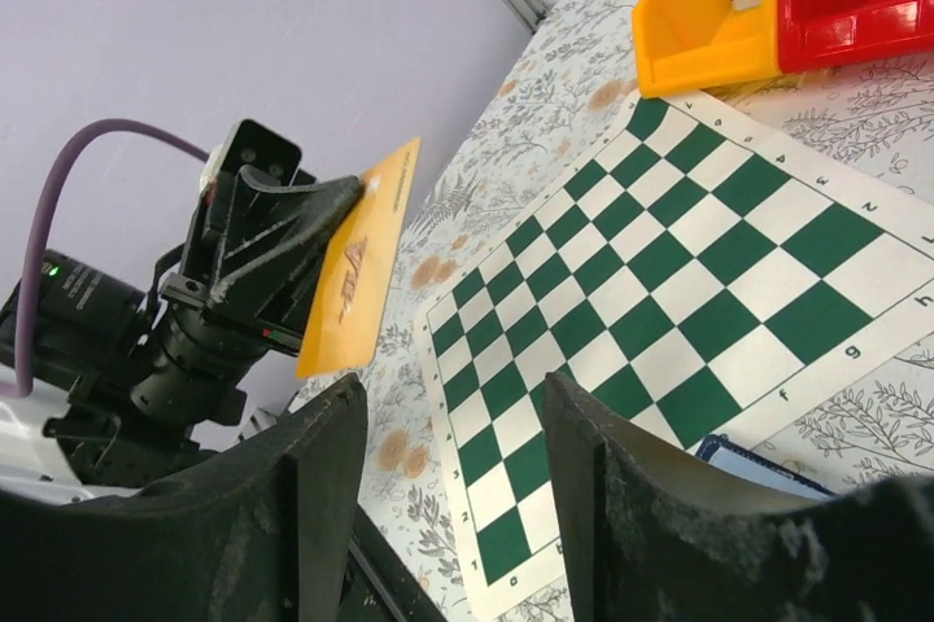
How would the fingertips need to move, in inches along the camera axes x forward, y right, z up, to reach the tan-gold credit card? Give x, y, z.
(1.8, -1.4, 1.2)

